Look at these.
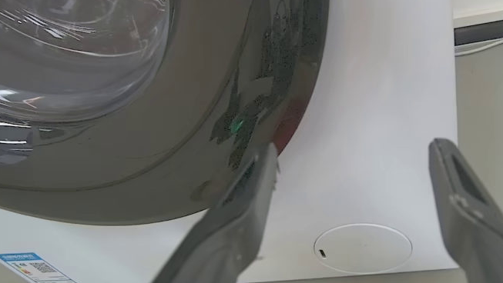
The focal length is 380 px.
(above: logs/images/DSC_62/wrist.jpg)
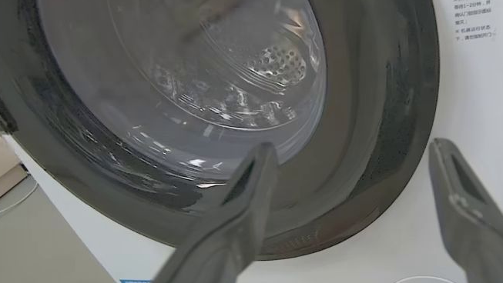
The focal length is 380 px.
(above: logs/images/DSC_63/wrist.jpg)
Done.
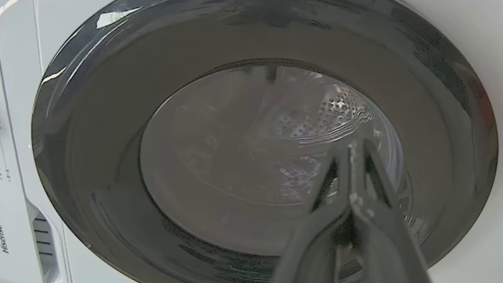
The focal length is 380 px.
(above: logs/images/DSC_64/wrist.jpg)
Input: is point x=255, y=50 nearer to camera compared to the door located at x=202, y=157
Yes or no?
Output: yes
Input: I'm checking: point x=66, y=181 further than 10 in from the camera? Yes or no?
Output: yes
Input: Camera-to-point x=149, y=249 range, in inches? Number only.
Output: 17.0
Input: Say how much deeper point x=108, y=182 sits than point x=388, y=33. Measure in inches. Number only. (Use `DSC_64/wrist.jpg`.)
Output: 5.0
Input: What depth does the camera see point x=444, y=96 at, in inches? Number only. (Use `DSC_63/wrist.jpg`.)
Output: 9.8
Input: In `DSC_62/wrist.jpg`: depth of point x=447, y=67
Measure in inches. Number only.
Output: 7.4
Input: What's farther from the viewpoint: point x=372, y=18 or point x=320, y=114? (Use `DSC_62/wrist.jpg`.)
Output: point x=320, y=114
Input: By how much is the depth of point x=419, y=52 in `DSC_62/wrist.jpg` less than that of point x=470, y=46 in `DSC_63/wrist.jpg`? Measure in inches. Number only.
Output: 1.4
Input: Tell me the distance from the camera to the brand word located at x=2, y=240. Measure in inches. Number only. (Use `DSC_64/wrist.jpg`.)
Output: 19.0
